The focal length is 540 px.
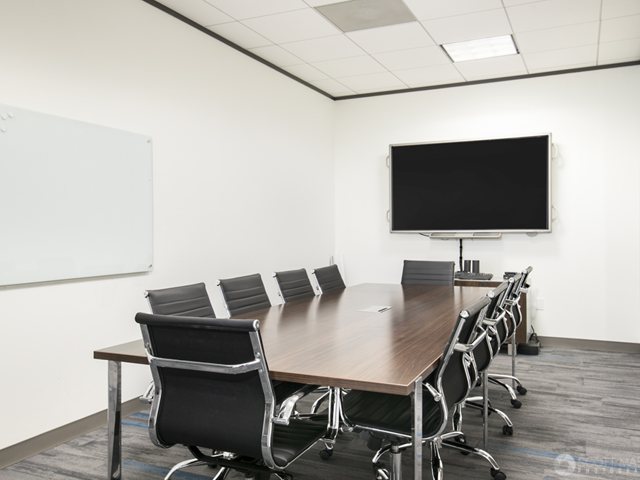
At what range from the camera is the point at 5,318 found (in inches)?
114

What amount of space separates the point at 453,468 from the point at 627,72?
4.66 m

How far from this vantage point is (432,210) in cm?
626

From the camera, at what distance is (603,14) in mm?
4244

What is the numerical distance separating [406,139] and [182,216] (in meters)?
3.37

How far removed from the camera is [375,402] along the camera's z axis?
2.48m

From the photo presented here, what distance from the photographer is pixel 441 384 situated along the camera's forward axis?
2.15 m

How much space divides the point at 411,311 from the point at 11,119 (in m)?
2.58

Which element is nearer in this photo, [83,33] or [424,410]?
[424,410]

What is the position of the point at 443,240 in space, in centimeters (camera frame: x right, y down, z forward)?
(147, 0, 642)

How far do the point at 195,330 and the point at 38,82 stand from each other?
2.14 metres

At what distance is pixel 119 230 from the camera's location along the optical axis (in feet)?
11.8

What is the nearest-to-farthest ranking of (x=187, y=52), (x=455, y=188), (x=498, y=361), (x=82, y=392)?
1. (x=82, y=392)
2. (x=187, y=52)
3. (x=498, y=361)
4. (x=455, y=188)

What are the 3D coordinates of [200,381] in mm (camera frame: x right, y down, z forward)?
(-436, 516, 1948)

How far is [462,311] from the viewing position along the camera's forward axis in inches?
79.3

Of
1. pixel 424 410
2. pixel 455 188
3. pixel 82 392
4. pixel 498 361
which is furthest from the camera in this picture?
pixel 455 188

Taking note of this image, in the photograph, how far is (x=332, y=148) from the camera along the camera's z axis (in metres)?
6.93

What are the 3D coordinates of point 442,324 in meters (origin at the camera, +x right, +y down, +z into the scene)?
(0.67, 0.46, 2.93)

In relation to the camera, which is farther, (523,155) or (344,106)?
(344,106)

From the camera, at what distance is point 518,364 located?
16.8ft

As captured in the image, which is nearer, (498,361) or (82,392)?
(82,392)

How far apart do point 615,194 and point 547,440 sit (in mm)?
3382

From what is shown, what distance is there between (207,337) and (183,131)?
9.08ft
